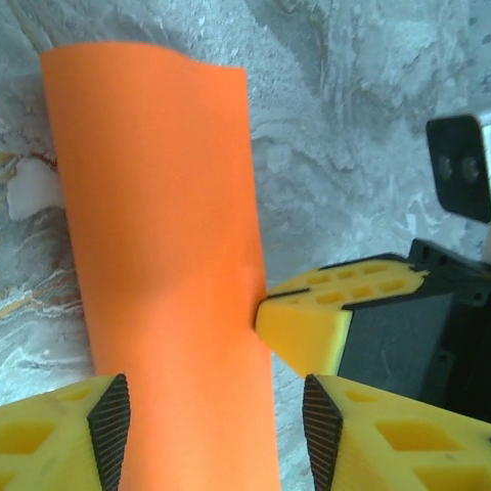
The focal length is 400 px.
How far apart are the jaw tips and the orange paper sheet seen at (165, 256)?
approx 5.0 cm

